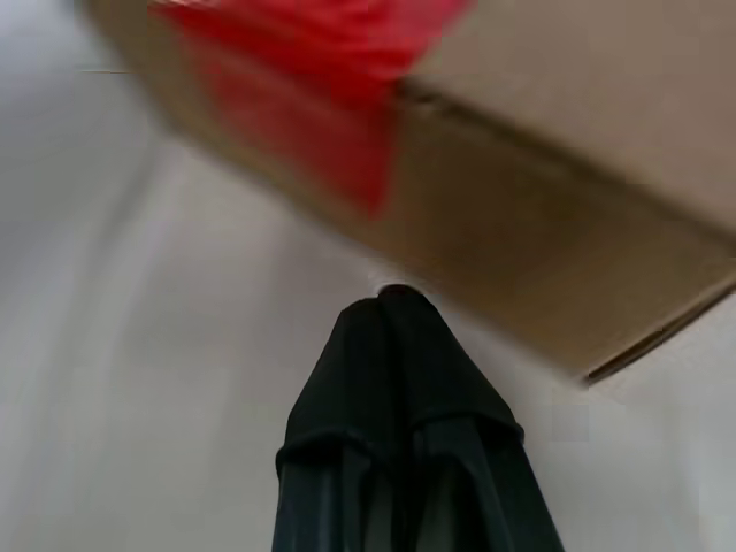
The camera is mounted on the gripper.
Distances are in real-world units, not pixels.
The distance of pixel (349, 230) from pixel (697, 308) is about 7.7 centimetres.
The real-world distance between pixel (300, 427) and pixel (343, 323) is approximately 2.1 centimetres.
Pixel (605, 358) lies at roughly 9.2 centimetres from the camera.
From where the picture was taken, pixel (343, 323) is about 7.8 centimetres away.
Pixel (349, 230) appears at a camera distance of 11.9 centimetres.
